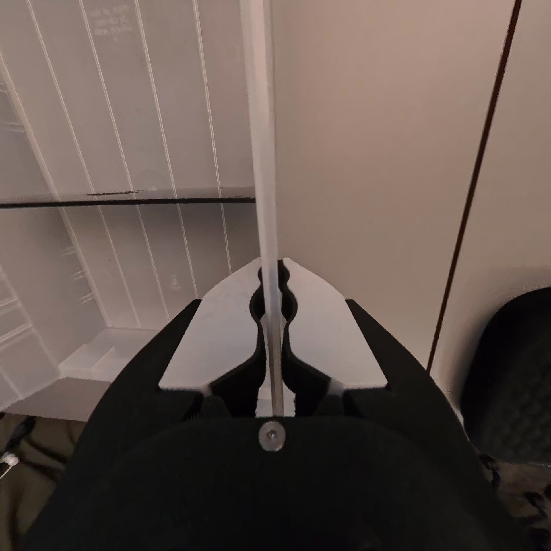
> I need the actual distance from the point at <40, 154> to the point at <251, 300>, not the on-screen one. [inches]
8.1in
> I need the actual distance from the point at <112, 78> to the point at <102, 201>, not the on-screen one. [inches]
3.1in
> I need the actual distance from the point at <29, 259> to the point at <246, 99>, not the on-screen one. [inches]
7.8in
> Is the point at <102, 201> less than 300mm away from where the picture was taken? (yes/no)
yes
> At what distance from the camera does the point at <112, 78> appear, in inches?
5.7in
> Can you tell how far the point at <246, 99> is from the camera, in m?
0.139m
